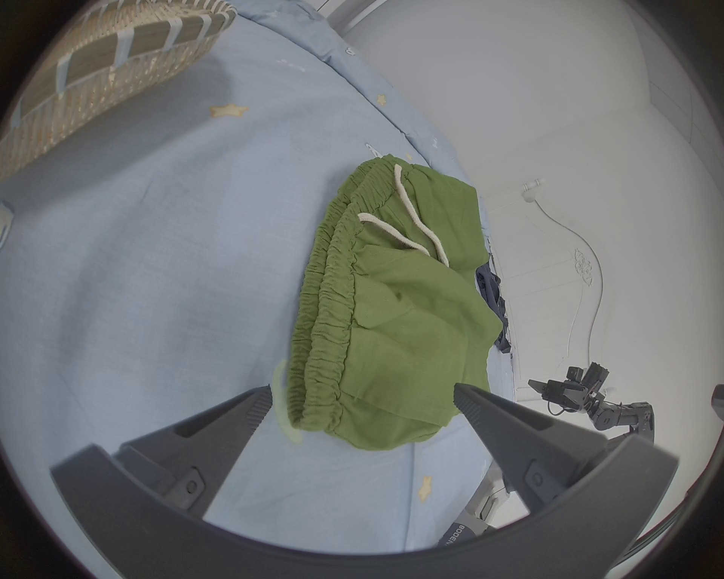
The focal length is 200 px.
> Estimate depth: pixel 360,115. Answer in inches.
11.8
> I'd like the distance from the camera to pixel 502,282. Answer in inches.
42.8
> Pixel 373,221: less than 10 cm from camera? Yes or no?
no
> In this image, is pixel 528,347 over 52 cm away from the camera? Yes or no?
yes
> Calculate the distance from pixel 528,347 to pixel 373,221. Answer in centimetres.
123.1
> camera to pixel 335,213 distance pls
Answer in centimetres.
14.9
